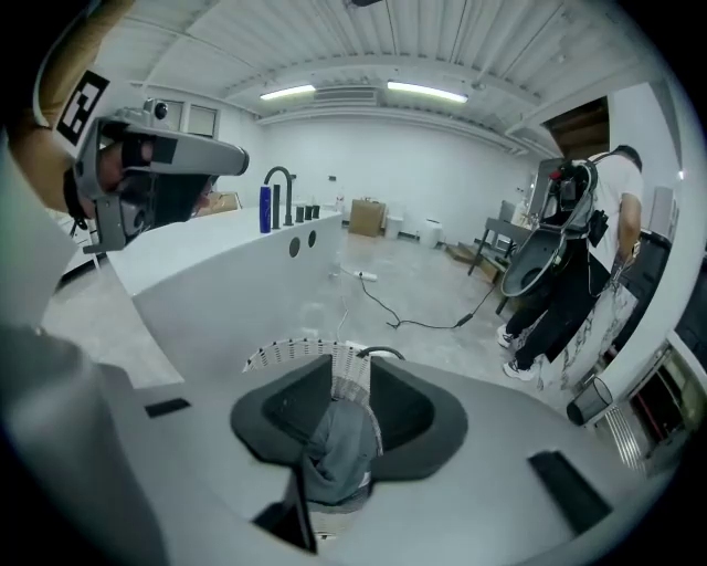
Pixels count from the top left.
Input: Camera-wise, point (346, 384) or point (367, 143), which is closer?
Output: Point (346, 384).
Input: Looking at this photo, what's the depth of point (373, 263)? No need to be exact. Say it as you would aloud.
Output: Two hundred six centimetres.
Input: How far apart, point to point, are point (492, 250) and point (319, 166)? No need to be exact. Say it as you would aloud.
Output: Four hundred forty-two centimetres.
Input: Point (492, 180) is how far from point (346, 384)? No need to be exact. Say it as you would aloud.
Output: Four hundred forty-two centimetres.
